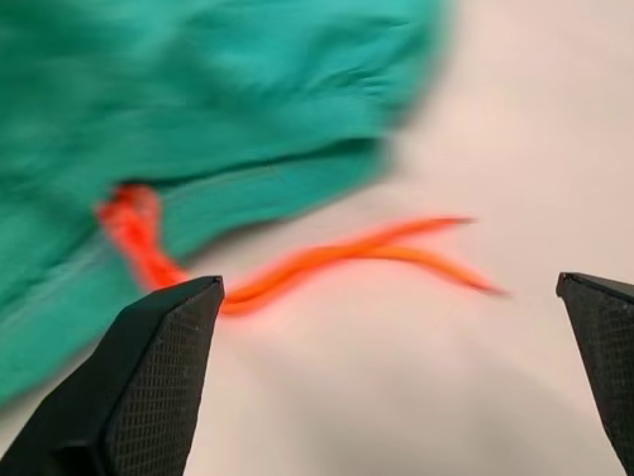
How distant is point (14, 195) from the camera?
0.652 feet

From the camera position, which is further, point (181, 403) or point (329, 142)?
point (329, 142)

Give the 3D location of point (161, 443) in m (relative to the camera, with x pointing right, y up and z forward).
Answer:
(-0.022, -0.029, 0.070)

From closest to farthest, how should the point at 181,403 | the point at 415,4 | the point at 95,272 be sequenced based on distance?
the point at 181,403 < the point at 95,272 < the point at 415,4

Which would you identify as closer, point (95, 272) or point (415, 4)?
point (95, 272)

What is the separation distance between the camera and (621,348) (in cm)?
7.7

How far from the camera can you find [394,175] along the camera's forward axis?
0.728ft

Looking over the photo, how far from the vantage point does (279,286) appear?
195 mm

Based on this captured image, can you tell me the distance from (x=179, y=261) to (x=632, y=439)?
16.3 centimetres

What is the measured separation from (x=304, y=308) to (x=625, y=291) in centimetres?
12.4

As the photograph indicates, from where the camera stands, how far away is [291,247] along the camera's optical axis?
0.20 meters

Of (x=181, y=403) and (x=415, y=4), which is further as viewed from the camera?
(x=415, y=4)

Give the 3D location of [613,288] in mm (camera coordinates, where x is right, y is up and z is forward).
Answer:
(51, -9, 83)

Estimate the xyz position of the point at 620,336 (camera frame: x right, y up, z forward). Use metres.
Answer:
(0.049, -0.016, 0.078)

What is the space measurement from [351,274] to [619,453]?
0.13 m

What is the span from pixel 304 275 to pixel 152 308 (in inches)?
4.79

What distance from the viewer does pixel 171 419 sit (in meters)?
0.07

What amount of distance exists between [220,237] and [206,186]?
0.02 metres

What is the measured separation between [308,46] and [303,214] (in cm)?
8.6

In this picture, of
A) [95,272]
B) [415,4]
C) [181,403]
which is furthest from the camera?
[415,4]

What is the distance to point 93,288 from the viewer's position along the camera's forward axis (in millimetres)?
187

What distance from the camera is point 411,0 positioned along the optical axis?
0.864 feet

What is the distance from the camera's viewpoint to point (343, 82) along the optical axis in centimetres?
23.2
